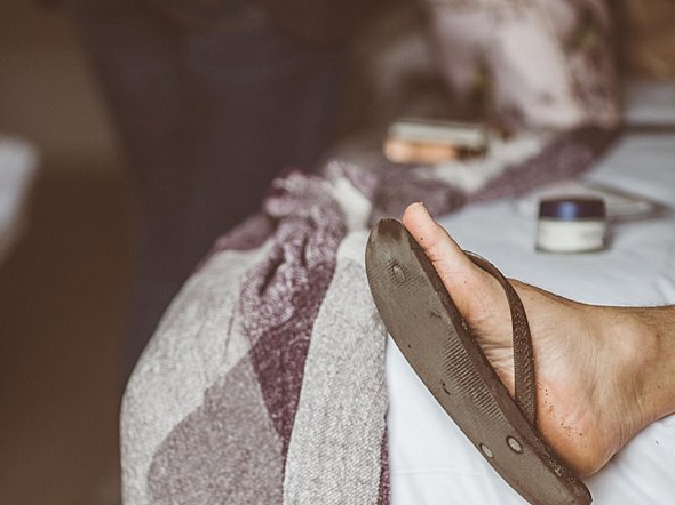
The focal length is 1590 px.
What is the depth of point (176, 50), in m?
2.041
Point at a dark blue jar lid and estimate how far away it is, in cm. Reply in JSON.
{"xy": [572, 208], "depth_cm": 151.2}
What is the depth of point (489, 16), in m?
2.144
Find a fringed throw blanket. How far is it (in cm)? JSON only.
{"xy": [283, 399], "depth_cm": 134.2}
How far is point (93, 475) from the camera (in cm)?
276.4
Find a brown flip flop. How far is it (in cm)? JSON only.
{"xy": [469, 370], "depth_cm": 121.9}
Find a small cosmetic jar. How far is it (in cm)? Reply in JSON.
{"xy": [571, 225], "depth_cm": 150.3}
